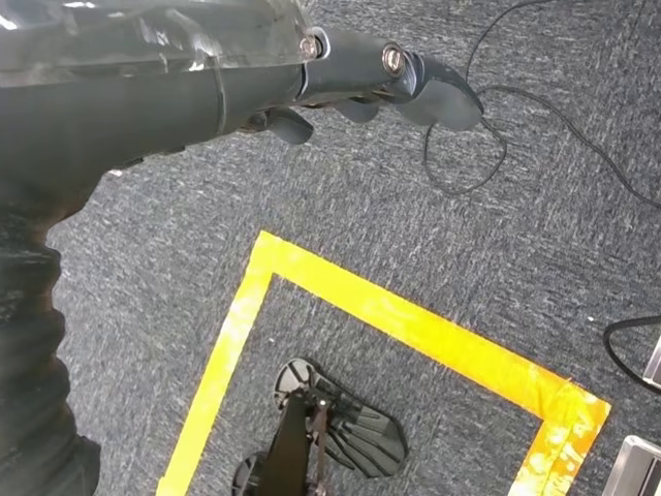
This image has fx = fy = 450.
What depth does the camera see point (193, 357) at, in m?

0.825

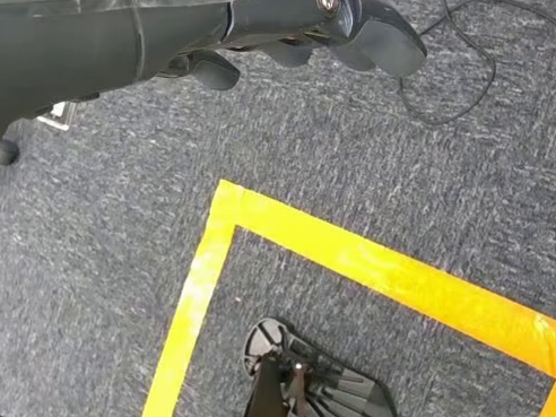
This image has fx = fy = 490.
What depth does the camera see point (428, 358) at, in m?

0.581

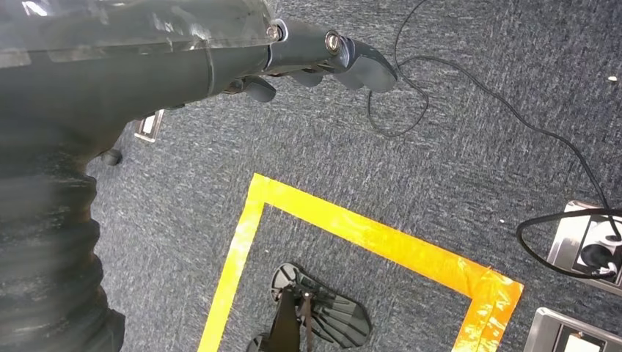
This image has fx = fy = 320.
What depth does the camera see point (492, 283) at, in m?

0.512

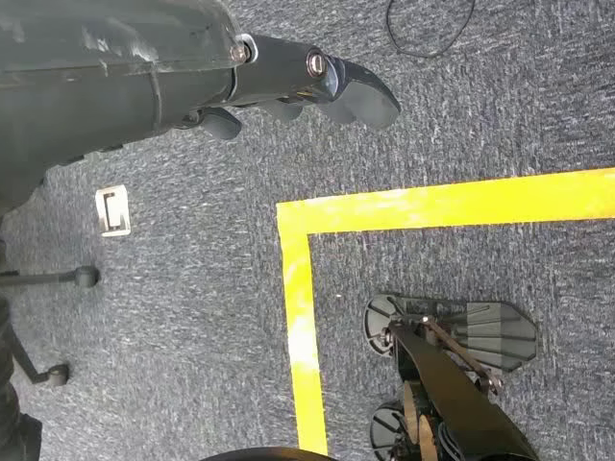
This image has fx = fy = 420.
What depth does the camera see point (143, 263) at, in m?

0.897

